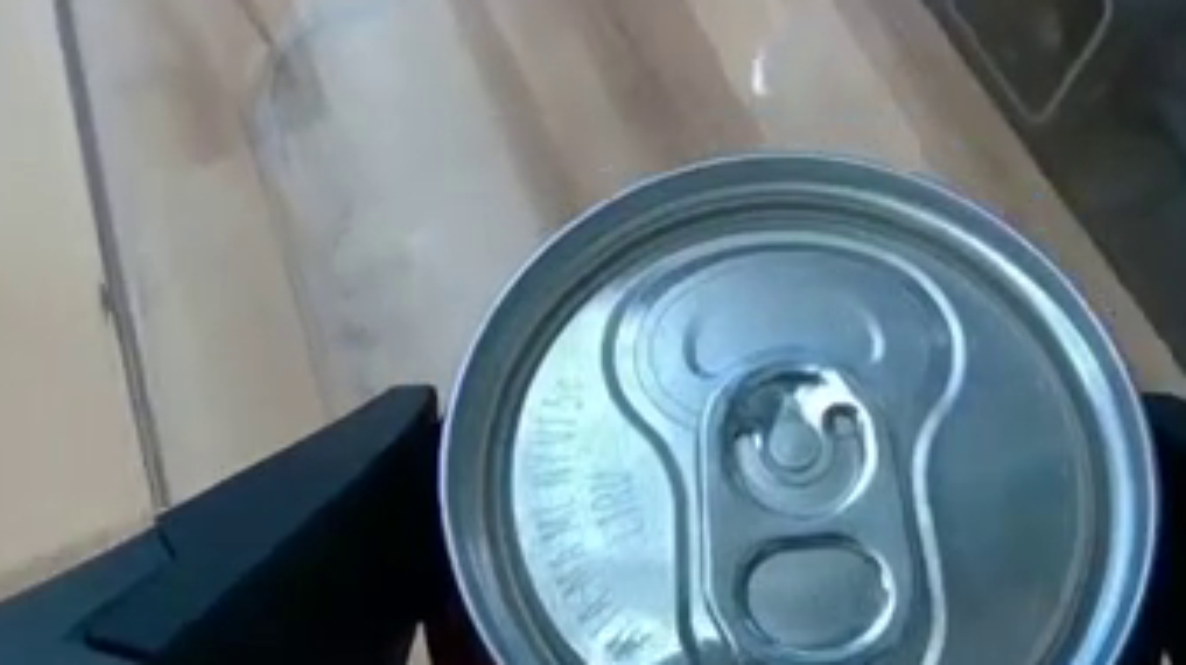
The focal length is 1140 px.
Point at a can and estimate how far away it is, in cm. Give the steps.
Pixel: (795, 645)
Endpoints: (442, 512), (1156, 512)
Span in the image = 1156 - 442 = 714 px
True span: about 5.2 cm
Depth = focal length * true span / span in the image = 1140 * 5.2 / 714 = 8.3 cm
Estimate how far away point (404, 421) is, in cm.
9.6
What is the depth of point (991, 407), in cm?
8.5
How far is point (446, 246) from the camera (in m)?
0.247
